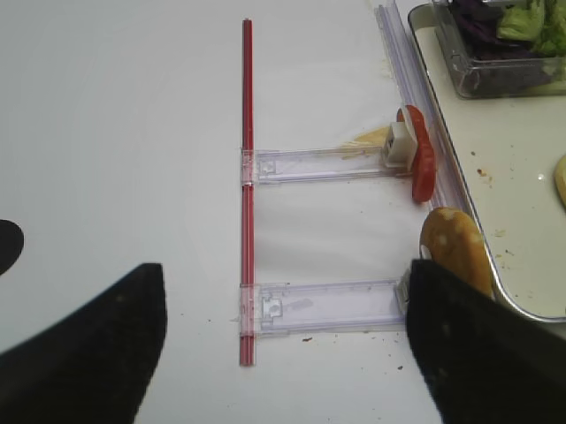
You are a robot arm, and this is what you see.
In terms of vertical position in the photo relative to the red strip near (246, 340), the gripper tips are further up.
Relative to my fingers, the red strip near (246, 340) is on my left.
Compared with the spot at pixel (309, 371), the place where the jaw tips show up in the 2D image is higher.
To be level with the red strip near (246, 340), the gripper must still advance 158 mm.
